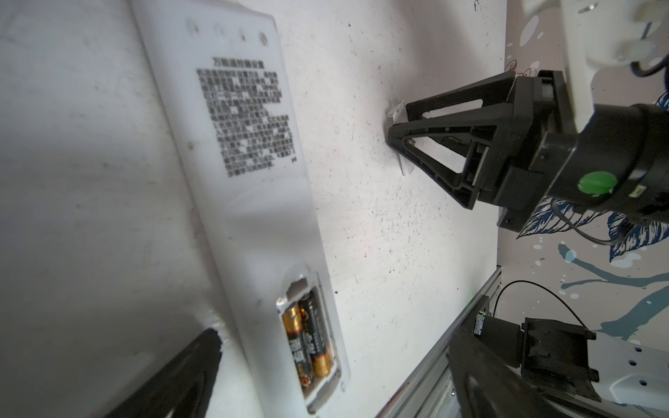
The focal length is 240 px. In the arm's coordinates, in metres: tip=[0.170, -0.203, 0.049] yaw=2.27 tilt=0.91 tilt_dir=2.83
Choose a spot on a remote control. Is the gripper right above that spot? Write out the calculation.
Remote control: at (253, 181)
Spot straight below the gripper: (296, 321)
Offset right in the image ≈ -0.021 m
Offset up in the image ≈ 0.059 m
Image right, in the arm's axes = (cos(yaw), sin(yaw)) = (cos(2.27), sin(2.27)) = (-0.644, 0.765)
Image up, in the arm's axes = (-sin(yaw), cos(yaw)) = (-0.765, -0.644)
Move = offset right × image right + offset up × image up = -0.021 × (-0.644, 0.765) + 0.059 × (-0.765, -0.644) = (-0.032, -0.054) m
New position = tip + move = (0.170, -0.203) + (-0.032, -0.054) = (0.138, -0.257) m
Length of the move = √((-0.032)² + (-0.054)²) = 0.063 m
Lined up (within 0.02 m)? 0.063 ≥ 0.02, so no
